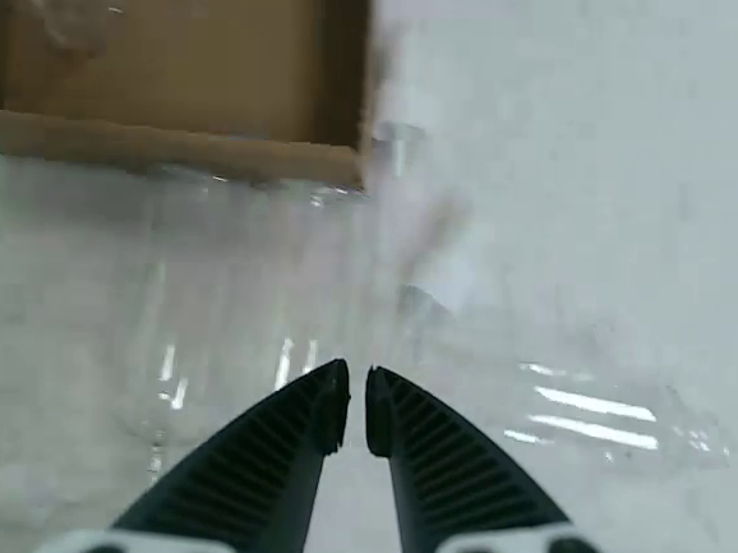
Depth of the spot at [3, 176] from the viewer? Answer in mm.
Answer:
230 mm
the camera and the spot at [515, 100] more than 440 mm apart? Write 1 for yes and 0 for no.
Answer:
0
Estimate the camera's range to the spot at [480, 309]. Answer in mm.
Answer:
226 mm
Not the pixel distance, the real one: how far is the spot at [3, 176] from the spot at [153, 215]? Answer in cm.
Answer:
6.1 cm
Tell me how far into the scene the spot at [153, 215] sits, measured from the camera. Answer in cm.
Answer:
22.8 cm
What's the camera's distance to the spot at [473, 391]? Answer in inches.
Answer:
8.9 in
